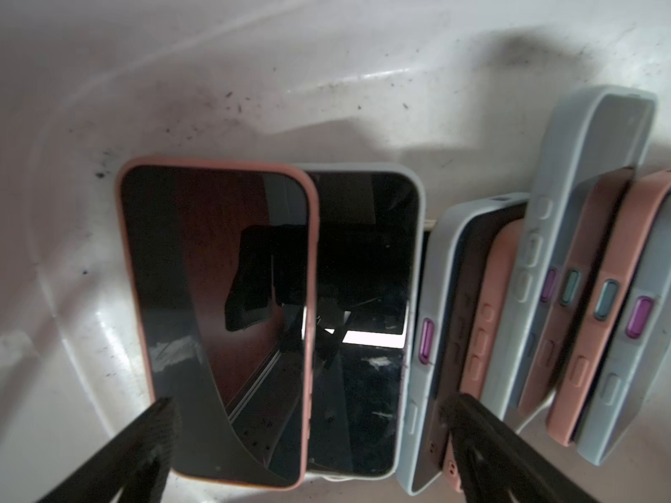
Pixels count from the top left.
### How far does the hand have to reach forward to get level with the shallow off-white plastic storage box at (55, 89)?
0.028 m

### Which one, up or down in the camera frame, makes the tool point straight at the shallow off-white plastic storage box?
Up

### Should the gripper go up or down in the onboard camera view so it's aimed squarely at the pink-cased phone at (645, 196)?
Up

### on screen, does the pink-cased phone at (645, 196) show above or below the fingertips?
Above

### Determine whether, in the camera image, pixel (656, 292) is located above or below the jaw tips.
Above

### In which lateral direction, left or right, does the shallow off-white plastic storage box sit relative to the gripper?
Left

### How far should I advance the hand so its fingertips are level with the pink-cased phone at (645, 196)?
0.055 m

